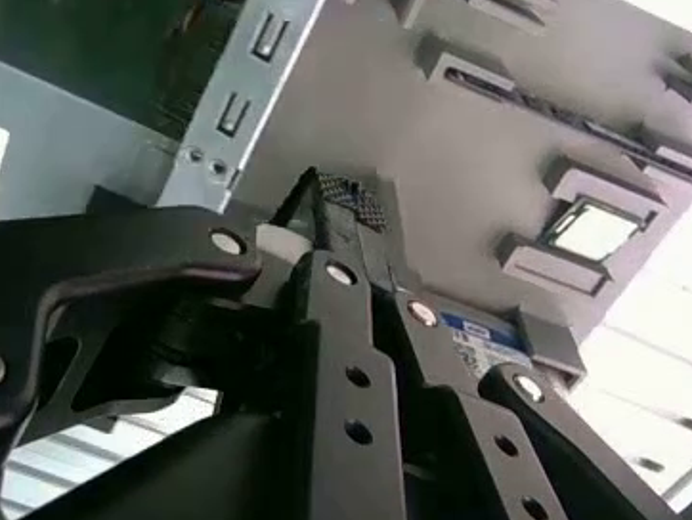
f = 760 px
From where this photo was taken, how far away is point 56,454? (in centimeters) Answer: 48 centimetres
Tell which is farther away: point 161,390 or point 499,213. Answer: Point 499,213
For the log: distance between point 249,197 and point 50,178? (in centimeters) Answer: 18 centimetres
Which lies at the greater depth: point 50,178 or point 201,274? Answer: Point 50,178
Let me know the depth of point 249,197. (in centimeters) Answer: 39 centimetres
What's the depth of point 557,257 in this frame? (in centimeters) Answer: 40 centimetres
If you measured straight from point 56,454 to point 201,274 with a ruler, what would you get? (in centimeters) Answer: 43 centimetres
